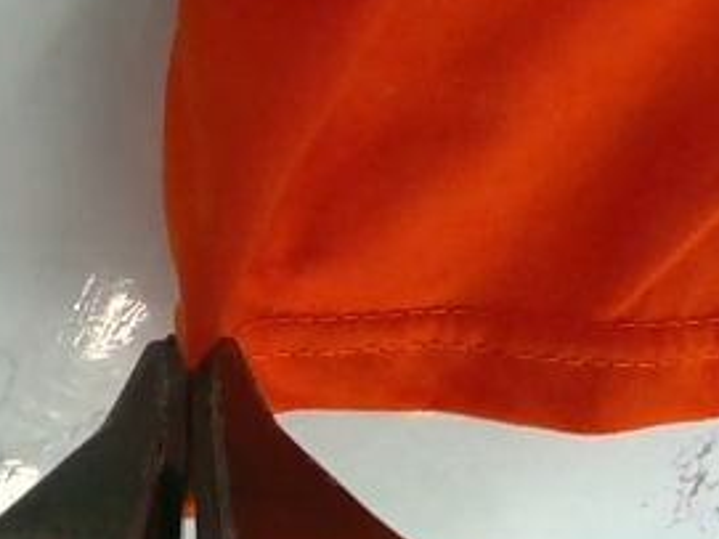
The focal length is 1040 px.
Which is more close to camera, pixel (447, 450) or the orange-red t-shirt at (590, 46)? the orange-red t-shirt at (590, 46)
Give me the depth of pixel (433, 250). I need it in centimeters. around 16.3 centimeters
For the log: distance between the orange-red t-shirt at (590, 46) and pixel (433, 250)? I need it in centimeters. around 3.7 centimeters
Estimate the distance that separates pixel (492, 436) and pixel (542, 94). I need it in centimeters. around 6.8 centimeters
